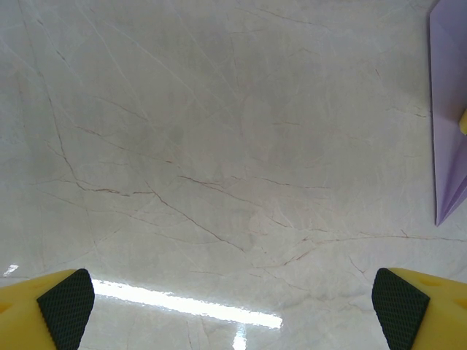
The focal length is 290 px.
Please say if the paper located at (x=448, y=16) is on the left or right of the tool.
Right.
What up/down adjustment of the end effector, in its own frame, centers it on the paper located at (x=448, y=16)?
8.4 centimeters up.
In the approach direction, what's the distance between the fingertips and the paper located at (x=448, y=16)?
13.9 centimeters.
